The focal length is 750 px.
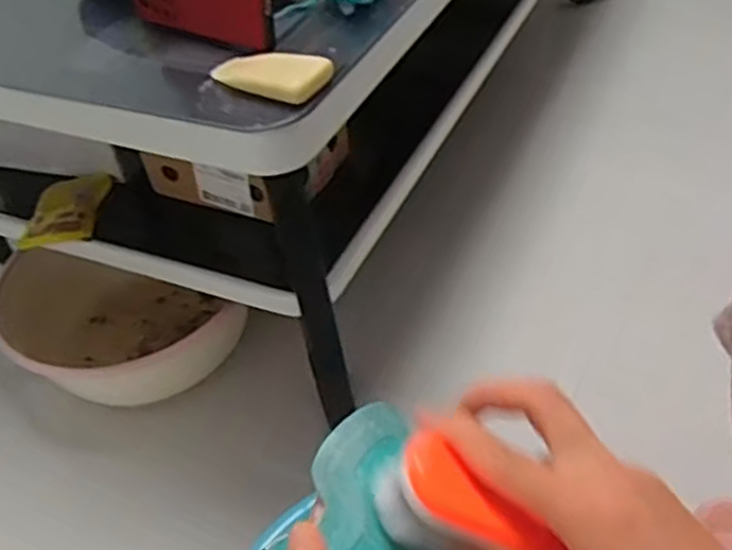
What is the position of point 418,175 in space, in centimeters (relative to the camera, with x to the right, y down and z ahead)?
(9.3, -17.5, 132.0)

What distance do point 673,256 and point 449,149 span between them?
0.442 meters

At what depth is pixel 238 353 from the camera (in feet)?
3.010

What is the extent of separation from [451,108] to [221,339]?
717 millimetres

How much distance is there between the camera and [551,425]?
0.309 m

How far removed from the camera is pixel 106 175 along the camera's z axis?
93.4 cm

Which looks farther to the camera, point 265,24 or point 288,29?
point 288,29

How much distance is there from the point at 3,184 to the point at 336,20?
1.855 ft

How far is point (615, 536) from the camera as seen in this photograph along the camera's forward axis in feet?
0.902

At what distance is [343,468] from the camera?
0.316 meters

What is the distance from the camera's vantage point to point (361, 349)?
1.097 m

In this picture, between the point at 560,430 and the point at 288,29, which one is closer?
the point at 560,430

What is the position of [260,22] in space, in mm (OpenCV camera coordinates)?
(-84, -200, 600)

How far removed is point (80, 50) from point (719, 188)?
0.963 m

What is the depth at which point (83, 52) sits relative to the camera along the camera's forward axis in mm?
804

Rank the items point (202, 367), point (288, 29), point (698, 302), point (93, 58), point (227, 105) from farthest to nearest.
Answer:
point (698, 302), point (202, 367), point (93, 58), point (288, 29), point (227, 105)

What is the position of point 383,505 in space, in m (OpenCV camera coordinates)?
(0.007, 0.096, 0.307)

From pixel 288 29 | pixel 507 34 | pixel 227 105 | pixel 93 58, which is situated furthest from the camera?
pixel 507 34

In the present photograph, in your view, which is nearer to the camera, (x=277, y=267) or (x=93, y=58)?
(x=93, y=58)

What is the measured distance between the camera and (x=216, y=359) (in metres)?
0.904

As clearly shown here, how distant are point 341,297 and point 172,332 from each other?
25.8cm

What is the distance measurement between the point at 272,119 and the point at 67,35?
39.5 cm

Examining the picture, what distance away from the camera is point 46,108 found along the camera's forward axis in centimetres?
63.4
